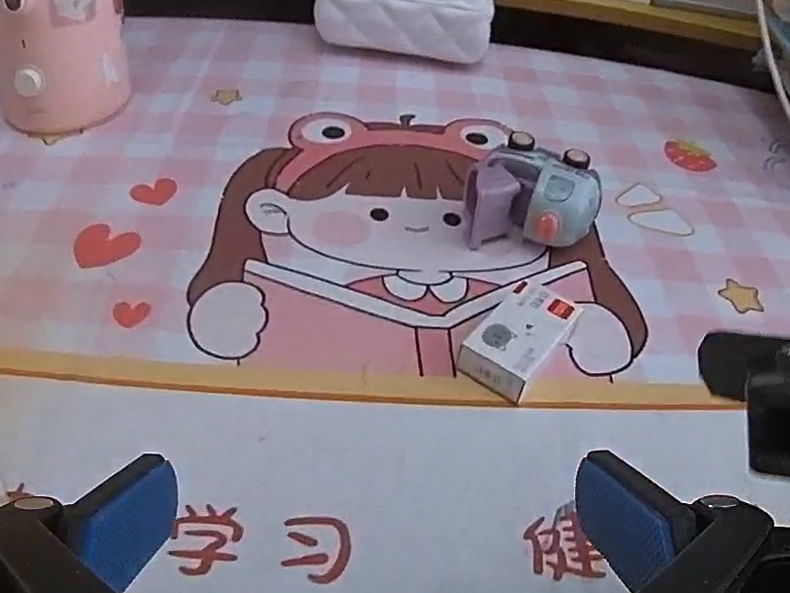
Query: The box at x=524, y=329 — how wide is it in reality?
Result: 3.1 centimetres
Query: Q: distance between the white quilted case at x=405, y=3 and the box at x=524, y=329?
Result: 27.5 centimetres
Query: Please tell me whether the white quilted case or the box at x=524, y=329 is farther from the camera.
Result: the white quilted case
